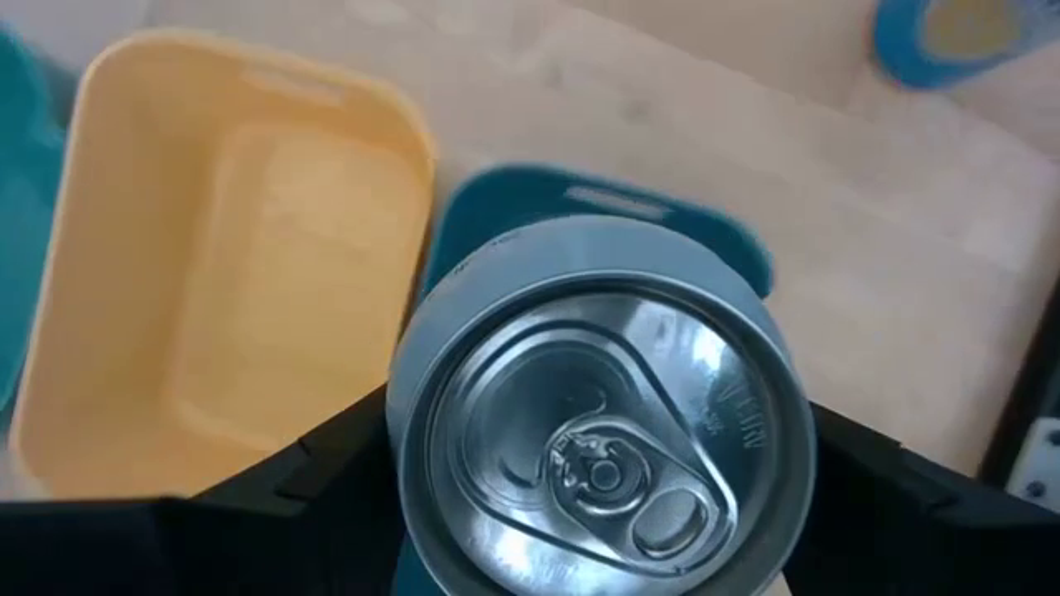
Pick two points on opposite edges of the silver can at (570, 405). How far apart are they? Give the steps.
Physical size ≈ 6.2 cm
Edge pixels: (388, 406), (807, 404)
Size in pixels = sqrt((807 - 388)^2 + (406 - 404)^2) = 419 px
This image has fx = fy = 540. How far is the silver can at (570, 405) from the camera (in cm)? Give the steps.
Distance from the camera = focal length * physical size / size in pixels = 540 * 6.2 / 419 = 8.0 cm
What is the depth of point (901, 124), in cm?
30.3
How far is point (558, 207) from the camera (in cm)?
24.3
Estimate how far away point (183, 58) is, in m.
0.219
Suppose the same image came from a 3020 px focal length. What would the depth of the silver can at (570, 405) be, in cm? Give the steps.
Distance from the camera = focal length * physical size / size in pixels = 3020 * 6.2 / 419 = 44.7 cm
